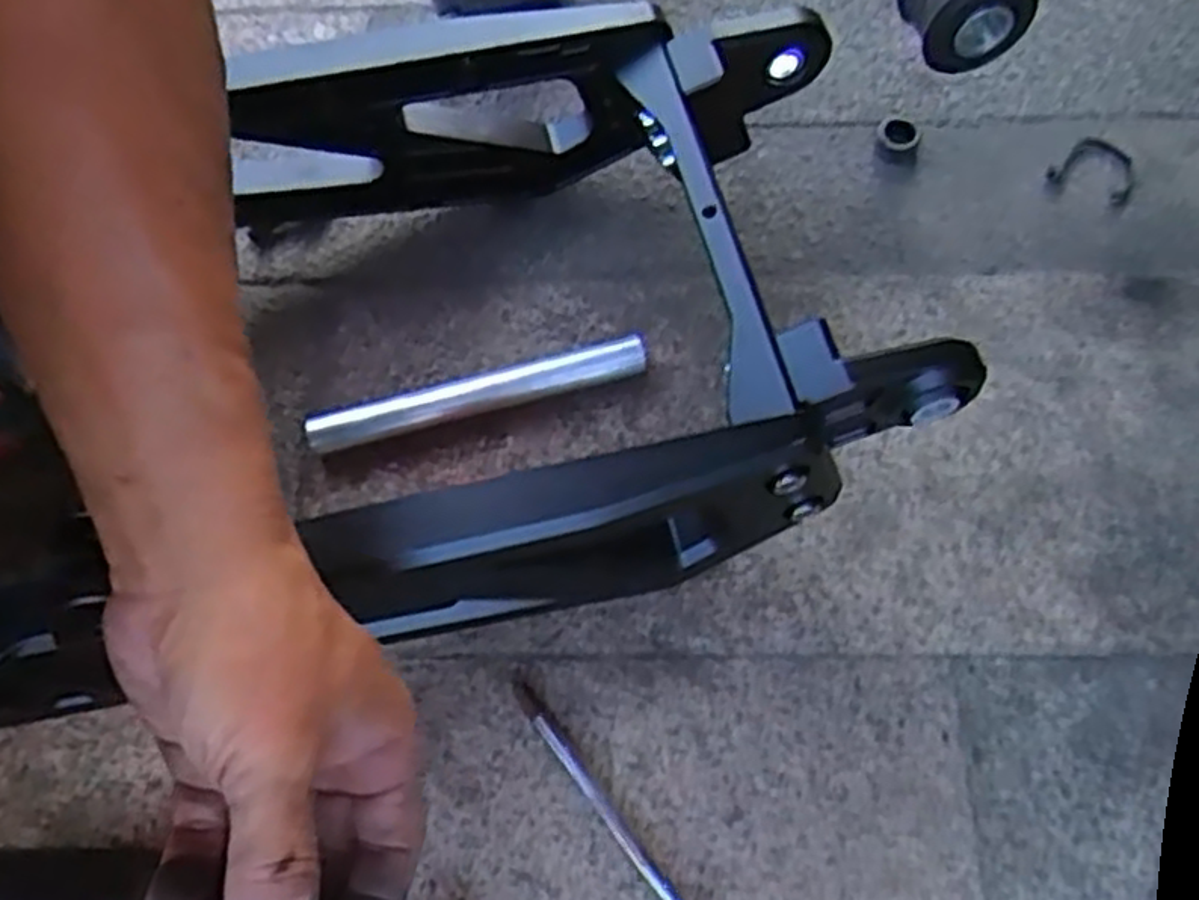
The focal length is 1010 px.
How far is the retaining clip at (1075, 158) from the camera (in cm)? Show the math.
Endpoints: (1047, 167), (1133, 189)
Real size ≈ 4.8 cm
Size in the image = sqrt((1133 - 1047)^2 + (189 - 167)^2) = 89 px
Depth = focal length * real size / size in the image = 1010 * 4.8 / 89 = 54.5 cm
